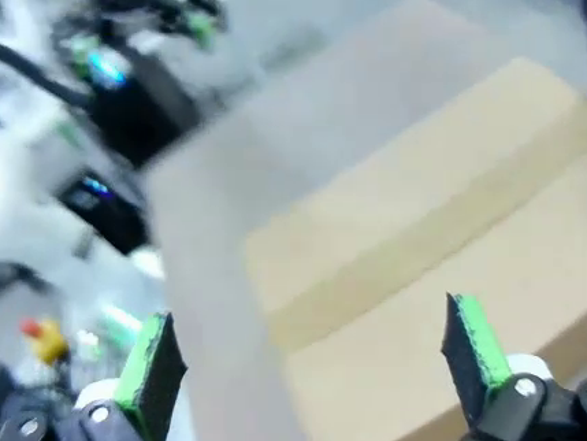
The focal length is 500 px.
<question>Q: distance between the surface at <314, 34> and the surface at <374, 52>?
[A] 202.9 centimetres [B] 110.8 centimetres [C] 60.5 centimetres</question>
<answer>[A] 202.9 centimetres</answer>
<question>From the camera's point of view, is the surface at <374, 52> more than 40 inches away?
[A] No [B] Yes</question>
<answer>[A] No</answer>
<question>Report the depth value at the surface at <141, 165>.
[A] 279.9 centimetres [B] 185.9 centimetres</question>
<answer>[B] 185.9 centimetres</answer>
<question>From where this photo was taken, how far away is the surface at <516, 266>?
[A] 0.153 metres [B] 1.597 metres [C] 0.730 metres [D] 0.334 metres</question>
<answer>[D] 0.334 metres</answer>
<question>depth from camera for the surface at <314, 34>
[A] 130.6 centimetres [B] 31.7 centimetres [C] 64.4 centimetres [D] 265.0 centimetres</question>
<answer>[D] 265.0 centimetres</answer>
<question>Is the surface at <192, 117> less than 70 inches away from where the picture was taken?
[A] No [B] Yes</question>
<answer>[A] No</answer>
